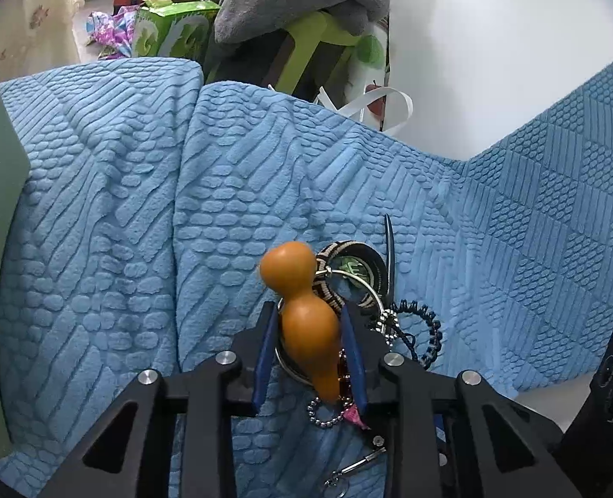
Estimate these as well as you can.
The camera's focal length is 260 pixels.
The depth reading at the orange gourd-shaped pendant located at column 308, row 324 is 11.2 cm.
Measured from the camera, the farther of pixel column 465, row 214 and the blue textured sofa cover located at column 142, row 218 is pixel column 465, row 214.
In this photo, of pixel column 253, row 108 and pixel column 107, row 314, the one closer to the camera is pixel column 107, row 314.
